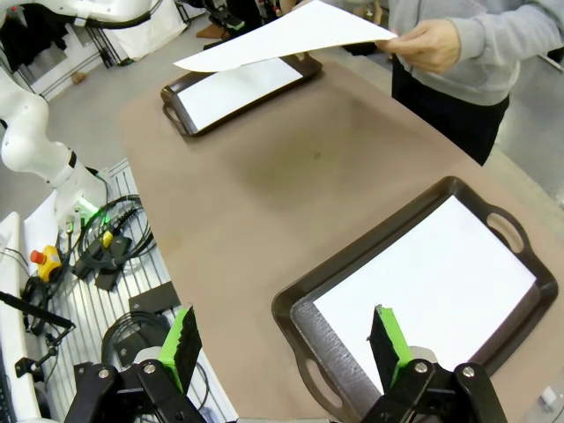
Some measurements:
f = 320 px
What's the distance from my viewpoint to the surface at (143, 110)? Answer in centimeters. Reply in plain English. The camera's distance to the surface at (143, 110) comes out to 83.8 centimetres.
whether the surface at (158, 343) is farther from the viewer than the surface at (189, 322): Yes
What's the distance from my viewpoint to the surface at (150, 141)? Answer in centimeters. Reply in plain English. From the viewpoint of this photo, the surface at (150, 141) is 75.1 centimetres away.
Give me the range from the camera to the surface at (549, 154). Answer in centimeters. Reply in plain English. The distance between the lens and the surface at (549, 154) is 149.7 centimetres.
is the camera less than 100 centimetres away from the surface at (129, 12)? Yes
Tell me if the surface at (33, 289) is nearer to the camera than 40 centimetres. No
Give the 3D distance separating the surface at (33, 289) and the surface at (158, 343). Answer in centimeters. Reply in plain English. Measured in 3D, the distance from the surface at (33, 289) to the surface at (158, 343) is 48.9 centimetres.
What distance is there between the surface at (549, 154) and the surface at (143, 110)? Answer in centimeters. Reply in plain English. The surface at (143, 110) lies at a distance from the surface at (549, 154) of about 223.2 centimetres.
